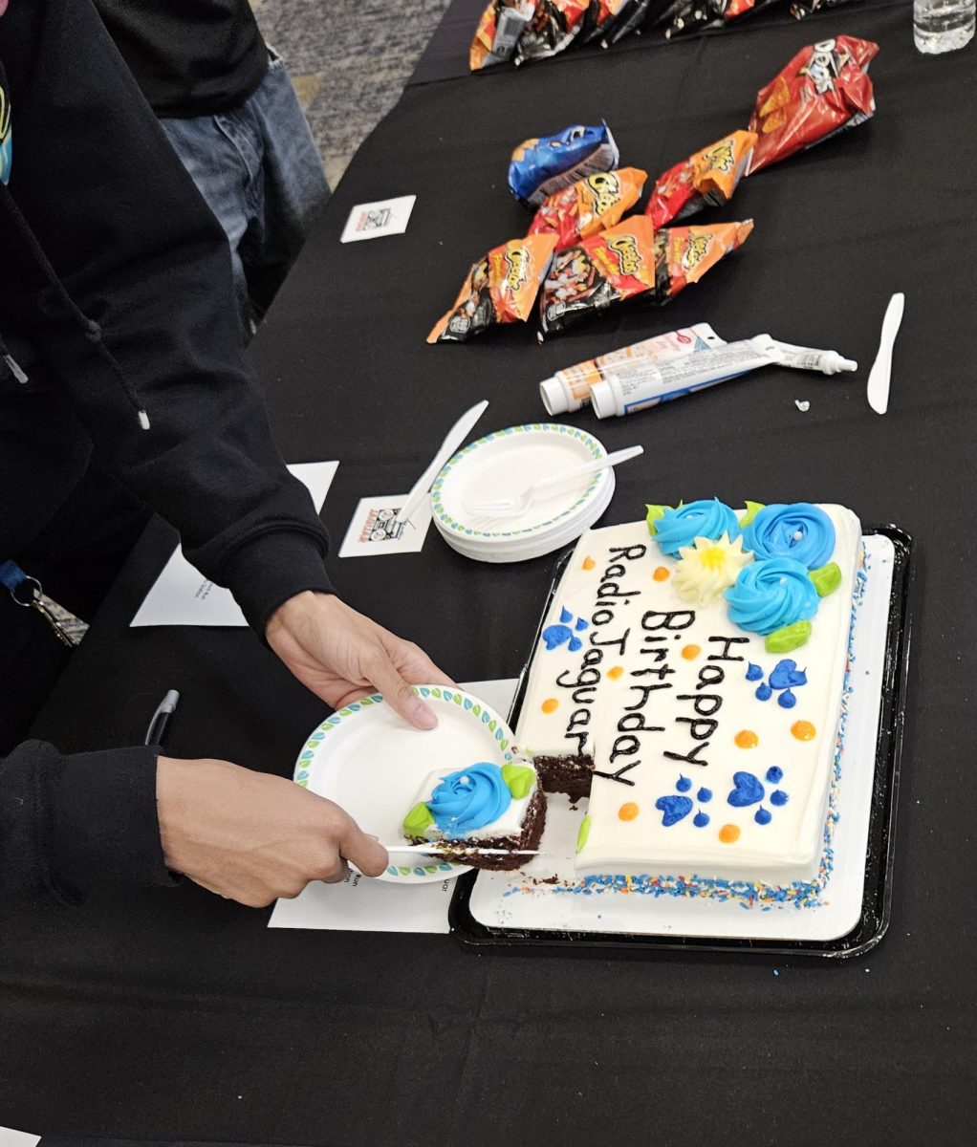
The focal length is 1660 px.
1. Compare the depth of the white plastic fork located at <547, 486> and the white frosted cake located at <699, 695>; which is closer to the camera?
The white frosted cake.
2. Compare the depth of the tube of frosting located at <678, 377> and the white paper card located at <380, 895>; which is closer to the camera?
The white paper card.
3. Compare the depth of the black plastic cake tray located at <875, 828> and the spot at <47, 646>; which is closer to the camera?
The black plastic cake tray located at <875, 828>.
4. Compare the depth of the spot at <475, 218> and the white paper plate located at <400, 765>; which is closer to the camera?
The white paper plate located at <400, 765>.
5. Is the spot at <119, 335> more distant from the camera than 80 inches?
No.
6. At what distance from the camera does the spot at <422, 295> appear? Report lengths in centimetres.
Roughly 185.2 centimetres.
